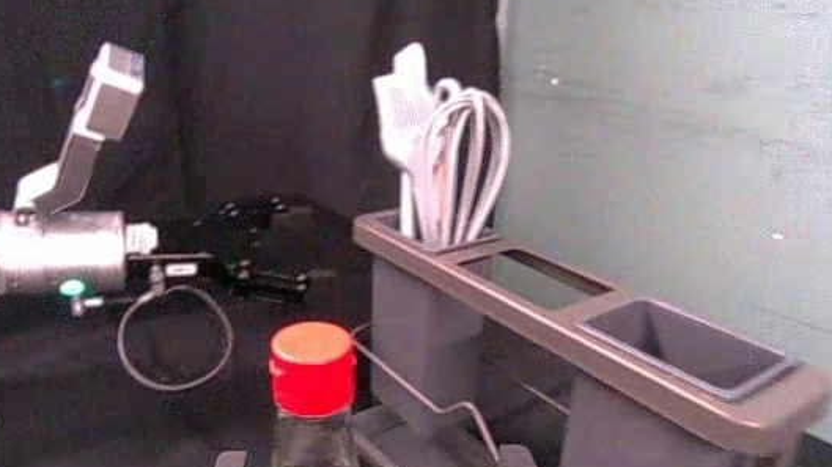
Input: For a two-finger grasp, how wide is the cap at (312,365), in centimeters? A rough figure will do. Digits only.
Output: 3
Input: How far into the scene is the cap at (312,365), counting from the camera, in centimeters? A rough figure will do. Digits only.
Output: 21
